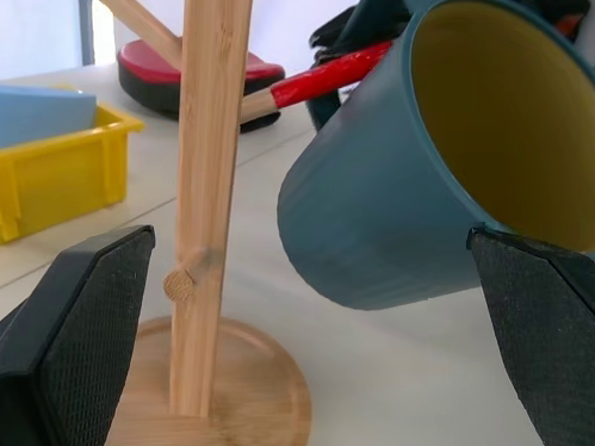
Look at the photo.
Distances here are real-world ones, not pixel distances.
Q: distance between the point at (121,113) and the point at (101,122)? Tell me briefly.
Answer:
Straight line: 2.0 centimeters.
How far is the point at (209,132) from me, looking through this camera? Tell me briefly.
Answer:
Approximately 16.5 centimeters.
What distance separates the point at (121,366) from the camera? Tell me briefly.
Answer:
Roughly 8.0 centimeters.
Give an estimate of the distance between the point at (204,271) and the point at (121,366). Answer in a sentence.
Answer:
That's roughly 11.4 centimeters.
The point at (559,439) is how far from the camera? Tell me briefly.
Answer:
Somewhere near 7.5 centimeters.
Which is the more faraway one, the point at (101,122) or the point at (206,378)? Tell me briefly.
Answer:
Farther: the point at (101,122)
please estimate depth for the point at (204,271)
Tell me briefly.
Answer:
Close to 19.3 centimeters.
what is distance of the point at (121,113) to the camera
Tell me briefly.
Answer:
Looks like 41.2 centimeters.
